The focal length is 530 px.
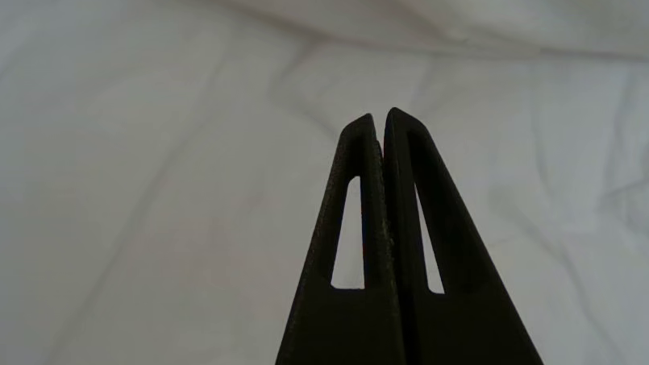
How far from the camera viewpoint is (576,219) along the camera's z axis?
0.810 ft

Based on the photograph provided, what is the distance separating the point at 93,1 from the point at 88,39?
2.4 centimetres

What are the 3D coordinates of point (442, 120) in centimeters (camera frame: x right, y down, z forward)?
(6.0, -3.2, 26.4)

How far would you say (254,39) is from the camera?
0.277 metres

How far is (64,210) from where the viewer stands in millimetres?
246

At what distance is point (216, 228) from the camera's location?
9.50 inches

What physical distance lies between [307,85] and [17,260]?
157 mm

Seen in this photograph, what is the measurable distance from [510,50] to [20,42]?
25.4 cm

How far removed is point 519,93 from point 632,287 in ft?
0.348

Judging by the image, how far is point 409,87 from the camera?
0.270 meters

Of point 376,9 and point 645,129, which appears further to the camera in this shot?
point 645,129

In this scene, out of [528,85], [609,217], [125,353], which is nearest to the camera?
[125,353]

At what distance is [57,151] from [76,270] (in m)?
0.061

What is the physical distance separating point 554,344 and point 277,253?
0.125 metres

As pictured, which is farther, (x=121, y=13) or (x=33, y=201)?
(x=121, y=13)

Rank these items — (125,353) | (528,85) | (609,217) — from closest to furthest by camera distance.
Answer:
(125,353)
(609,217)
(528,85)

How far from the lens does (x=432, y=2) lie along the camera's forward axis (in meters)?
0.219

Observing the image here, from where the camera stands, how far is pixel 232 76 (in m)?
0.270

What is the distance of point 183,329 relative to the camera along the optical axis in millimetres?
225

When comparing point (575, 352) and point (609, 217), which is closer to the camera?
point (575, 352)

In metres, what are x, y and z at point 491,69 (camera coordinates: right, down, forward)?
(0.088, -0.060, 0.273)

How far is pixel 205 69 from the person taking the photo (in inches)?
10.66

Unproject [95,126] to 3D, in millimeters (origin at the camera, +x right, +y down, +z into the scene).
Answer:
(-112, -28, 260)
